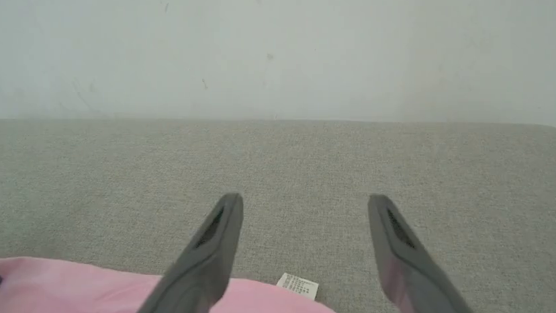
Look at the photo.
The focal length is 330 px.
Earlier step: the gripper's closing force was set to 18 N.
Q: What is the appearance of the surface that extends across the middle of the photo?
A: It is a plain, grey surface with a finely textured, fabric-like look.
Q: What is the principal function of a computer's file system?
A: A file system organises how data is stored, named and retrieved on a storage device.
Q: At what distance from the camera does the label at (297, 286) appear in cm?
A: ~23.2 centimetres.
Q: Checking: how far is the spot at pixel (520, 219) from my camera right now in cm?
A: ~26.7 centimetres.
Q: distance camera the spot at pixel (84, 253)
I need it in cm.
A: ~27.6 centimetres.
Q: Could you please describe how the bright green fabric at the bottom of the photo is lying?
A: The fabric at the bottom of the photo is pink rather than bright green, and it lies spread along the lower edge of the view.
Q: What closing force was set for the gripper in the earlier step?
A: The gripper's closing force was set to 18 N.
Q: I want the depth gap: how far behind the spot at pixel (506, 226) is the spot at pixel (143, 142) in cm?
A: ~16.4 centimetres.
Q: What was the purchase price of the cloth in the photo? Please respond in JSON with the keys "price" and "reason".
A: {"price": null, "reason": "The purchase price cannot be determined from the photo."}
